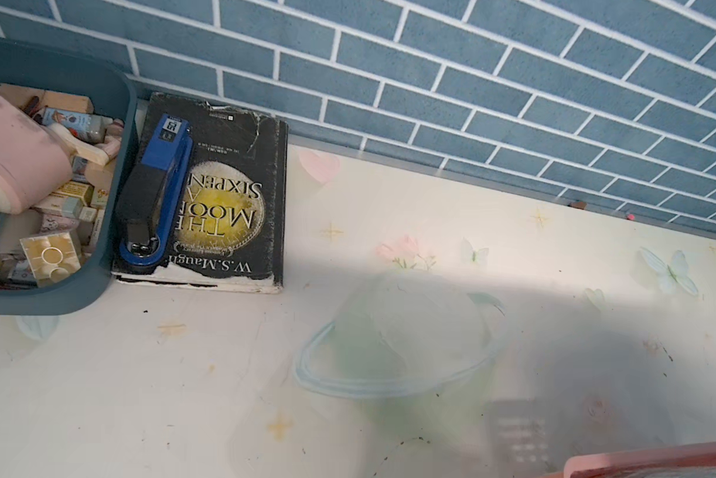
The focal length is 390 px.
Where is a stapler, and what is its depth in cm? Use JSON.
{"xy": [144, 207], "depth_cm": 33.4}
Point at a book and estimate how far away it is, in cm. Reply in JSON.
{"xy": [226, 236], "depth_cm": 40.4}
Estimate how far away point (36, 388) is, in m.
0.321
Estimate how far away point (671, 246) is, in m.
0.687
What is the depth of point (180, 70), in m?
0.455
